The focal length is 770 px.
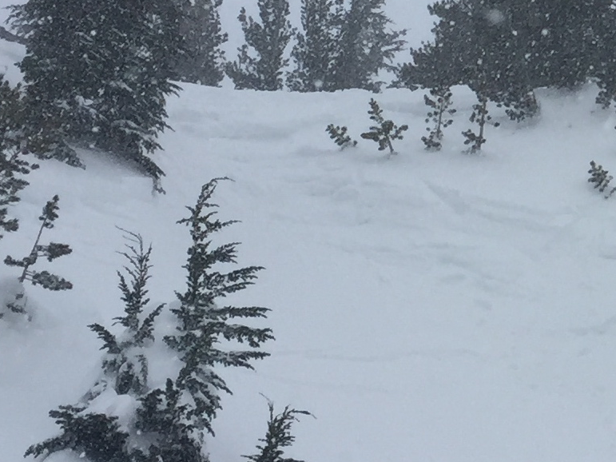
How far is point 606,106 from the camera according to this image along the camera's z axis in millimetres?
18186

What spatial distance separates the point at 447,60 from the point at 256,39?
1210cm

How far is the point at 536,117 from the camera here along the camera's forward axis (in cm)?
1885

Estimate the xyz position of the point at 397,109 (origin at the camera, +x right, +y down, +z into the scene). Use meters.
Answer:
(2.48, -3.36, 21.01)

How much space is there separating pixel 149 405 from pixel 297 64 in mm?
28295

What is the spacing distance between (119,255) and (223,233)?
9.49 ft

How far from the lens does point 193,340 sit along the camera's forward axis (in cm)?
838

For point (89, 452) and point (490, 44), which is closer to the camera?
point (89, 452)

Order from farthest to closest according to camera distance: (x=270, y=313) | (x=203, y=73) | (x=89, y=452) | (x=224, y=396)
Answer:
(x=203, y=73), (x=270, y=313), (x=224, y=396), (x=89, y=452)

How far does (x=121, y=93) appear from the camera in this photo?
18.1 metres

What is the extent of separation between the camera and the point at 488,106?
2010cm

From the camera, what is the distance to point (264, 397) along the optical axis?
10702 mm

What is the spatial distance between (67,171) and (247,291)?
16.7 ft

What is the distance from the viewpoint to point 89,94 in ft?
59.0

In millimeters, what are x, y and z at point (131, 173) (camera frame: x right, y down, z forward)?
(-4013, -1367, 18311)

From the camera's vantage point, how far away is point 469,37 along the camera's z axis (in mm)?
22546

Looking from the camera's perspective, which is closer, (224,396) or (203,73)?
(224,396)

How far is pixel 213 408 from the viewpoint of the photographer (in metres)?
8.24

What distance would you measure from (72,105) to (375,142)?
7194 millimetres

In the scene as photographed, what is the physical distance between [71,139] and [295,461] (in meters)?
13.3

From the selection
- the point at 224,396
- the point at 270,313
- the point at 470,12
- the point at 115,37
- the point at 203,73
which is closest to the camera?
the point at 224,396

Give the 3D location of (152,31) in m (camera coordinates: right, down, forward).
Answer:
(-3.63, -4.71, 18.39)

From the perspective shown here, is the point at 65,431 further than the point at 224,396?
No
